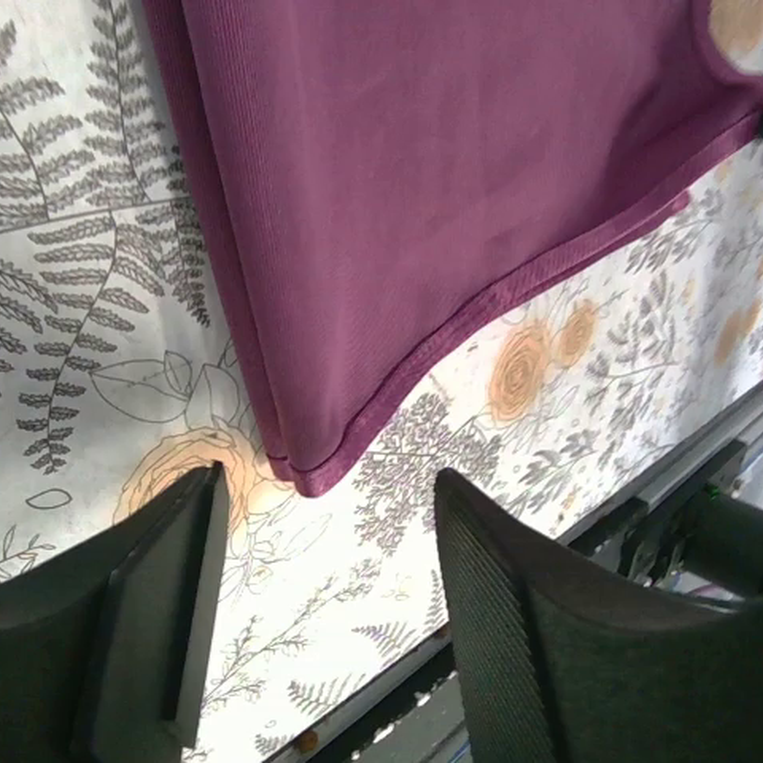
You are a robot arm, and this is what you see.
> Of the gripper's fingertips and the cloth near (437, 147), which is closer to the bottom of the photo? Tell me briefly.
The gripper's fingertips are nearer the bottom of the photo than the cloth near (437, 147).
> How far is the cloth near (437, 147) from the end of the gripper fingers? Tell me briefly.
Approximately 3.8 in.
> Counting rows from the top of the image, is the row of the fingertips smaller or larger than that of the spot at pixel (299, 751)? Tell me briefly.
The row number is smaller for the fingertips.
